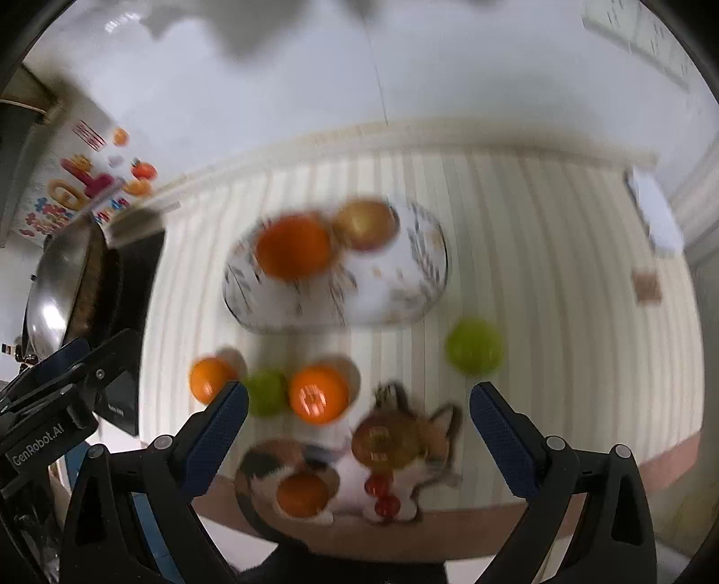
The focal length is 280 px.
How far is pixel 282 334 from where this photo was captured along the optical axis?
33.0cm

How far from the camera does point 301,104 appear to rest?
0.297 m

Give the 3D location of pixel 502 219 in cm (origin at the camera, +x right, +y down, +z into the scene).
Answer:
(18.6, -11.0, 31.1)

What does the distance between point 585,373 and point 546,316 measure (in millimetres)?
88

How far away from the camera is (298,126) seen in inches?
13.21

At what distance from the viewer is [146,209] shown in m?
0.453

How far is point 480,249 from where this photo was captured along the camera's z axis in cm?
30.7

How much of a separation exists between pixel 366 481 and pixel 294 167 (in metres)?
0.458

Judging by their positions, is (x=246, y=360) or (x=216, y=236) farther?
(x=216, y=236)

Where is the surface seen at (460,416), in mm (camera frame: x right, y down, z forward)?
(108, 118, 262)

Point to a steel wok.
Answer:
(63,279)

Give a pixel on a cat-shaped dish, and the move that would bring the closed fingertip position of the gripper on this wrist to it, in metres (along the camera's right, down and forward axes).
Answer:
(404, 489), offset (0.049, 0.164, 0.121)

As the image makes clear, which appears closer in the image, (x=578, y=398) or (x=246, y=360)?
(x=578, y=398)

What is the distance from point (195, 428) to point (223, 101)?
0.399 metres

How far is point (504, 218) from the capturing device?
31.1 centimetres

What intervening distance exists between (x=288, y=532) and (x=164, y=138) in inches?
23.77

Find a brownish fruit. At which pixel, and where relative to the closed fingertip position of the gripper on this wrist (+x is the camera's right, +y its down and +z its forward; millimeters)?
[387, 442], offset (25, 86, 96)

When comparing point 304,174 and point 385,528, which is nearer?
point 385,528

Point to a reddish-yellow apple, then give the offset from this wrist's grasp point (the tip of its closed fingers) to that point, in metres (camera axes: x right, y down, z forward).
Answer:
[366, 224], offset (0.008, -0.119, 0.146)

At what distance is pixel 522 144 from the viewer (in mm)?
319

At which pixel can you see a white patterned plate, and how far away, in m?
[395, 296], 0.302 m

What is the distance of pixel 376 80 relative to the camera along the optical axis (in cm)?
26.1
